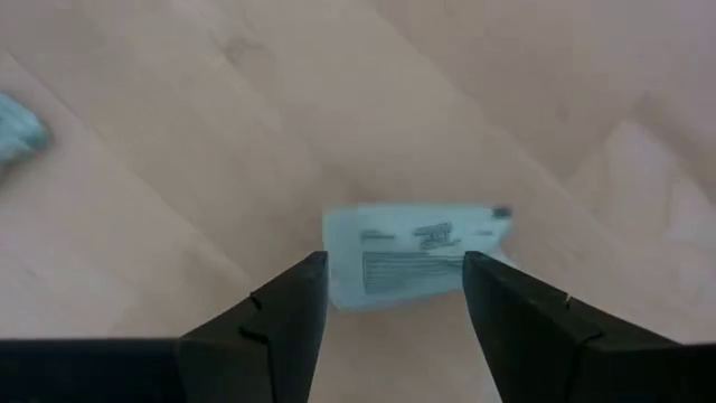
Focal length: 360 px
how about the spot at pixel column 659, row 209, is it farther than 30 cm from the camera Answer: No.
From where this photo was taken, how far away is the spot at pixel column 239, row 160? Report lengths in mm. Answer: 123 mm.
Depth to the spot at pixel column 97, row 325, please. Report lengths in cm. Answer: 12 cm.
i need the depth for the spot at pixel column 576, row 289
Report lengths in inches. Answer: 5 in.
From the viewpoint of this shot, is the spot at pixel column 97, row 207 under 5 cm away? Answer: No.
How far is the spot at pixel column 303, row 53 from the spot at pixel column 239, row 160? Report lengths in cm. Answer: 4 cm.
